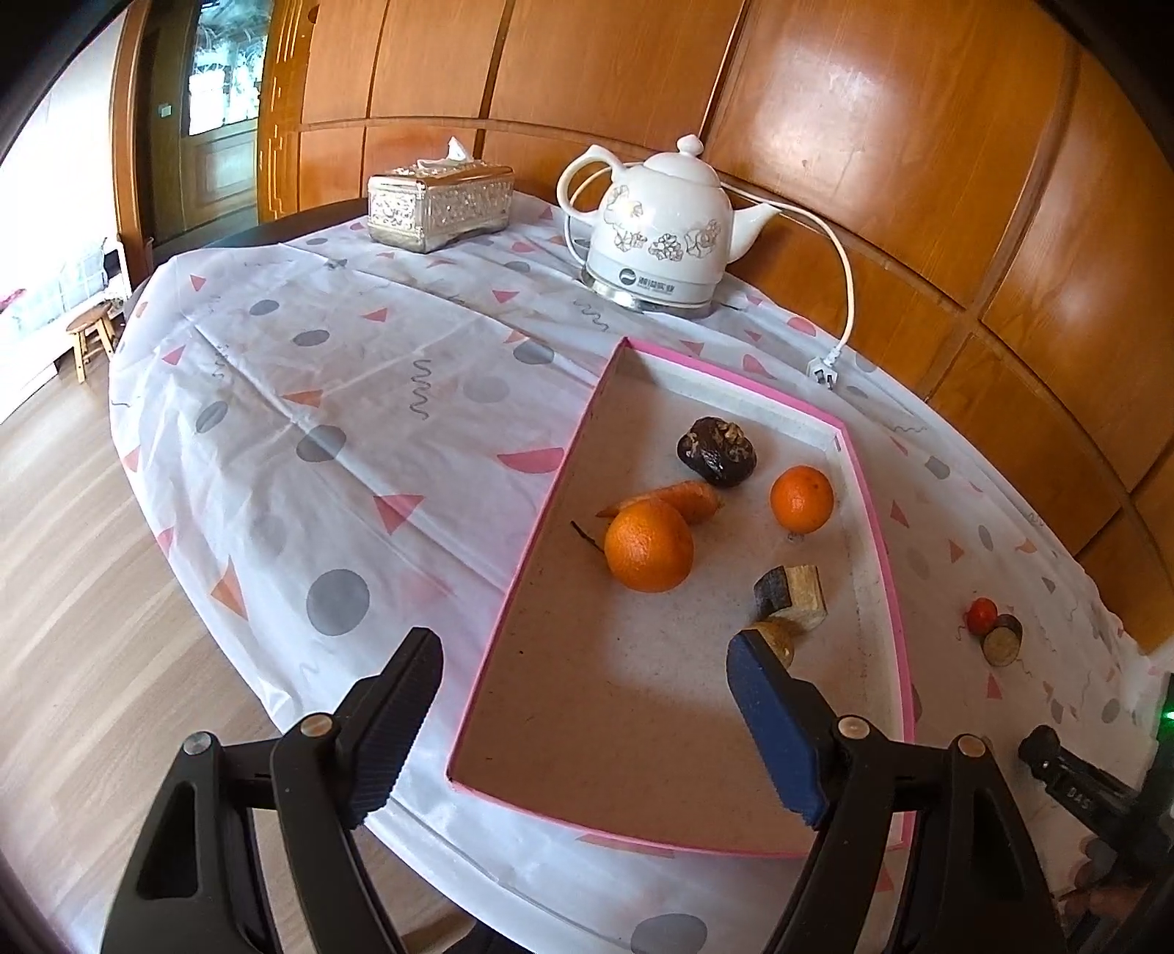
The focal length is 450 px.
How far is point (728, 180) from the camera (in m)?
0.432
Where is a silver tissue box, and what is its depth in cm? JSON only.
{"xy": [441, 199], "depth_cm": 41.6}
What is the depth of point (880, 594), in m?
0.208
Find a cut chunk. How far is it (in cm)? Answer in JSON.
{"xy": [793, 591], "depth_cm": 18.5}
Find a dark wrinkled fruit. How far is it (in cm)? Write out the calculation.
Position in the image: (717, 452)
Opposite edges: (691, 426), (748, 478)
Size in pixels = √((748 − 691)² + (478 − 426)²) = 77 px
Physical size ≈ 4.6 cm
Distance = focal length × physical size ÷ size in pixels = 450 × 4.6 ÷ 77 = 26.9 cm
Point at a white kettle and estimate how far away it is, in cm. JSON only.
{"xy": [661, 235], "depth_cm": 36.8}
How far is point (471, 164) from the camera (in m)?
0.442
